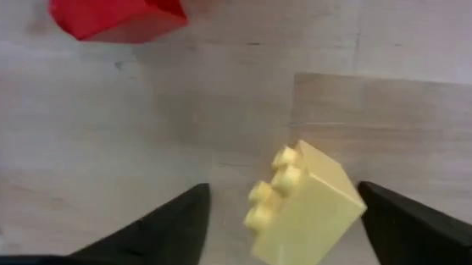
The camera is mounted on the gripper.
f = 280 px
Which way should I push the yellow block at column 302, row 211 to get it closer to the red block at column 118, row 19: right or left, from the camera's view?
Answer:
left
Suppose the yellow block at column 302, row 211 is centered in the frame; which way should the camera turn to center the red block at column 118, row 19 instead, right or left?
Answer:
left
